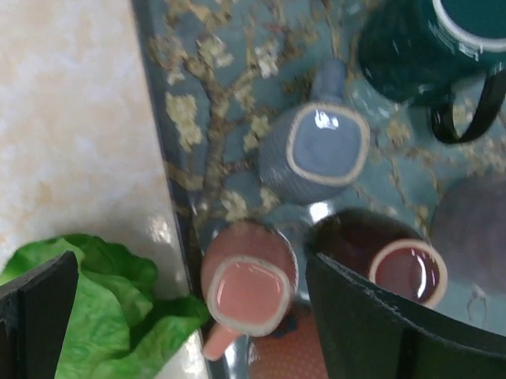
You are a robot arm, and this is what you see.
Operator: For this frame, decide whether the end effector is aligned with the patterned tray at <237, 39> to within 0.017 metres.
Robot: no
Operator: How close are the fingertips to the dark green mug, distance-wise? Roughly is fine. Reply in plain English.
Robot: Something like 0.19 metres.
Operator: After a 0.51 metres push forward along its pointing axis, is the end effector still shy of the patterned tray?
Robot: no
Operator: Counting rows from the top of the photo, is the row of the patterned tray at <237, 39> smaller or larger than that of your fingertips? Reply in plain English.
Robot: The row number is smaller for the patterned tray at <237, 39>.
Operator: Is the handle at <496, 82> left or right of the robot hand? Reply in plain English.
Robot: Right, that's it.
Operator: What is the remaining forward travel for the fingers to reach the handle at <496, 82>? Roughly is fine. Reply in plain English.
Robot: Estimated 0.11 metres.
